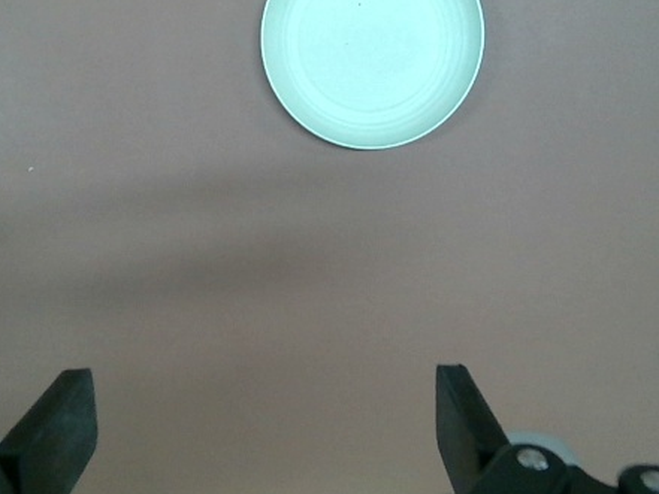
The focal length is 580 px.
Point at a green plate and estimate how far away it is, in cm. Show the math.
Location: (374, 36)
Endpoints: (260, 36), (484, 36)
Size in the image = 484 - 260 = 224 px
Physical size ≈ 22.6 cm
Depth = focal length × physical size / size in the image = 580 × 22.6 / 224 = 58.5 cm
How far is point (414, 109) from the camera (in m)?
0.602
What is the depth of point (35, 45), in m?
0.620
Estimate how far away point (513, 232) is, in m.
0.623
